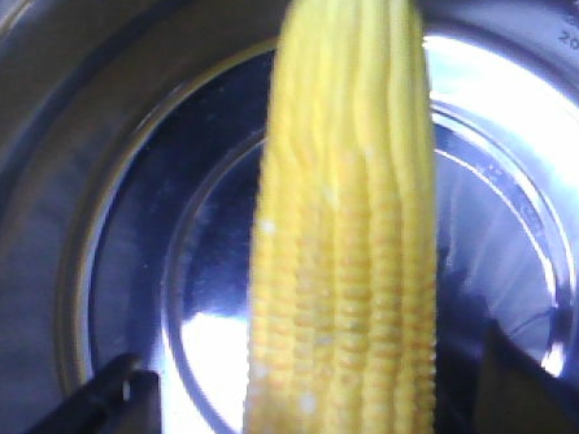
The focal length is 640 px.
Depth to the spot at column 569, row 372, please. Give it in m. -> The depth is 0.18m.
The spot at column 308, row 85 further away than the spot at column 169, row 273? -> no
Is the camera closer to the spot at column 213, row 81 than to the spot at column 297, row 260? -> no
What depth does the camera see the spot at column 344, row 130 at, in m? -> Around 0.11m.
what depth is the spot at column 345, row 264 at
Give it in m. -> 0.10m from the camera.
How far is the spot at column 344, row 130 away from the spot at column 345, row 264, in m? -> They're about 0.02m apart.
